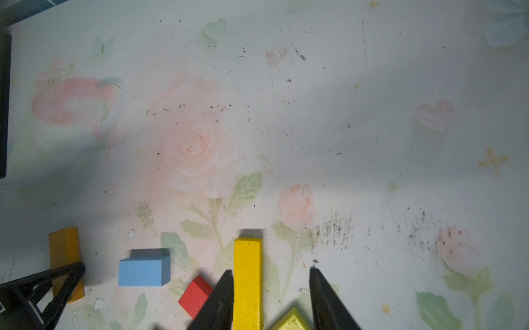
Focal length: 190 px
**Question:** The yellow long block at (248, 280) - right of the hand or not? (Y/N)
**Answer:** N

